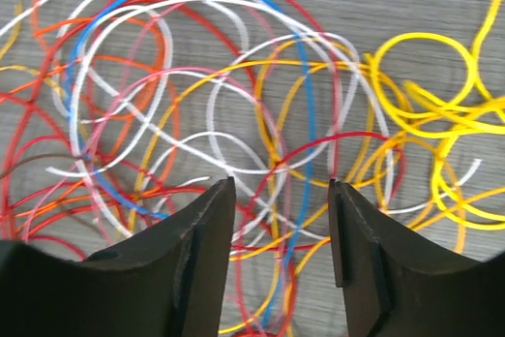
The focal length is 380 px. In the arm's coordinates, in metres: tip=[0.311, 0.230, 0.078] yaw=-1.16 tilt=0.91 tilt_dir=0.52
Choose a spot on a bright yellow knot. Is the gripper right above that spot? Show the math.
Bright yellow knot: at (482, 129)
Where the gripper would land: (298, 183)
Gap right in the picture ≈ 0.094 m
Gap up in the picture ≈ 0.029 m
Picture right, in the arm's axes = (cos(yaw), sin(yaw)) = (cos(-1.16), sin(-1.16)) = (0.399, -0.917)
Picture up, in the arm's axes = (-sin(yaw), cos(yaw)) = (0.917, 0.399)
Move = gap right · picture right + gap up · picture up = 0.094 · (0.399, -0.917) + 0.029 · (0.917, 0.399) = (0.064, -0.075) m
Goal = tip + move = (0.311, 0.230) + (0.064, -0.075) = (0.375, 0.155) m
Length of the move = √(0.064² + (-0.075)²) = 0.099 m
Lined up (within 0.02 m)? 0.099 ≥ 0.02, so no
